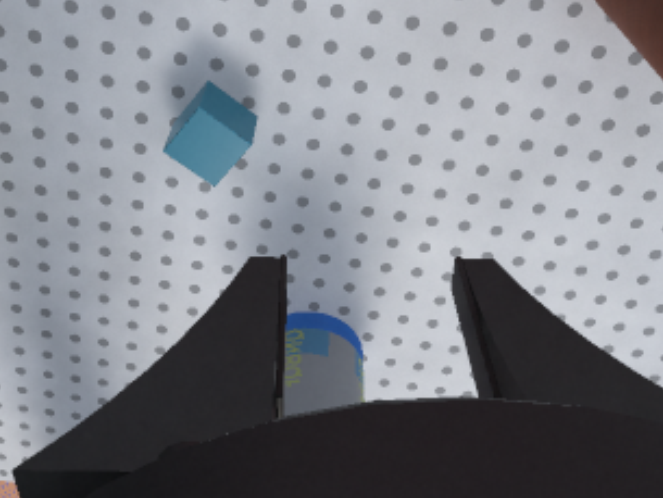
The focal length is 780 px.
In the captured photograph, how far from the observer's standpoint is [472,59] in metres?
0.386

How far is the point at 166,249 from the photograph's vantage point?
0.456m

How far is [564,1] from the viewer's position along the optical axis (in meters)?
0.369

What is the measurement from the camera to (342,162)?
1.380 ft

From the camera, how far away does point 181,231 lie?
44.8cm

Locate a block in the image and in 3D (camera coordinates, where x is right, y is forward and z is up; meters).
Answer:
(211, 133), at (-0.059, 0.375, 0.057)

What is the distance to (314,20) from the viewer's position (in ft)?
1.227

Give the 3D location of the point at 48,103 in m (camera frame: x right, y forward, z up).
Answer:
(-0.150, 0.400, 0.077)

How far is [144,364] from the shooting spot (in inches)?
20.13

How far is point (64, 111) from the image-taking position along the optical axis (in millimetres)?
403
